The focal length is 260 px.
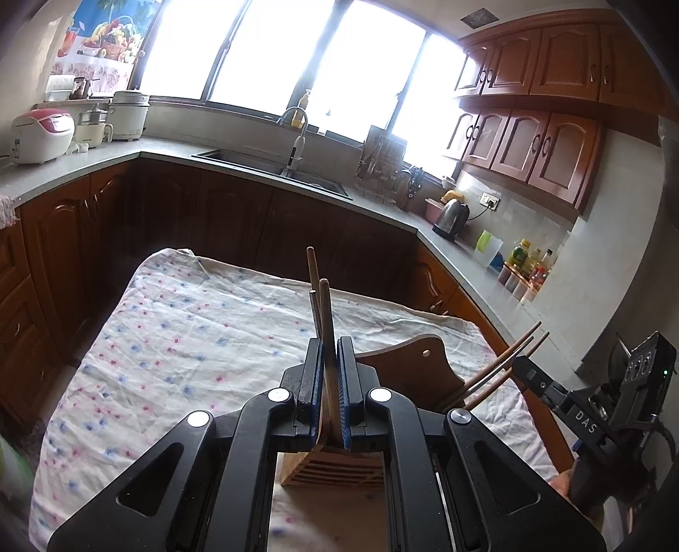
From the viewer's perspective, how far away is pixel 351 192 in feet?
4.660

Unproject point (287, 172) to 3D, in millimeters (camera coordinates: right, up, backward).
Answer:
(-215, 583, -1352)

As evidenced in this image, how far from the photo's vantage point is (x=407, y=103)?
1.532m

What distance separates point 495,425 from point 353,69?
201.7 cm

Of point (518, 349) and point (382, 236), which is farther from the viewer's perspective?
point (382, 236)

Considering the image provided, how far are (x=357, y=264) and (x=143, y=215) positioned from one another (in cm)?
112.7

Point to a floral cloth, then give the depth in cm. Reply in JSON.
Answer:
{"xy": [190, 339], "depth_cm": 31.7}

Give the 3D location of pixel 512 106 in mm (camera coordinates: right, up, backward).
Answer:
(996, 922, -907)

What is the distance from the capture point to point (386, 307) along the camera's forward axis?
0.540 meters

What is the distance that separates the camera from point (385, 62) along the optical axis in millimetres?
1363

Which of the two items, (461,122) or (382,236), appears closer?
(382,236)

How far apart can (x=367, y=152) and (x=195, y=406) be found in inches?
58.54

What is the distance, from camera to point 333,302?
49.1cm

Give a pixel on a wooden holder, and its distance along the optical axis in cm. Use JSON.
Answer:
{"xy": [418, 367], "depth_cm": 19.4}

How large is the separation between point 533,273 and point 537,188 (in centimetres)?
39.8

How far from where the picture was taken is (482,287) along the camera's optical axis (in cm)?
83.5

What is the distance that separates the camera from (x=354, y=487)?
0.201 metres

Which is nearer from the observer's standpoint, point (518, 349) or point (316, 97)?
point (518, 349)

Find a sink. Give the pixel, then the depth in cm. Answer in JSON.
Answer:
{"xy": [272, 165], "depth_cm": 140.5}

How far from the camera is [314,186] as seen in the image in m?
1.158
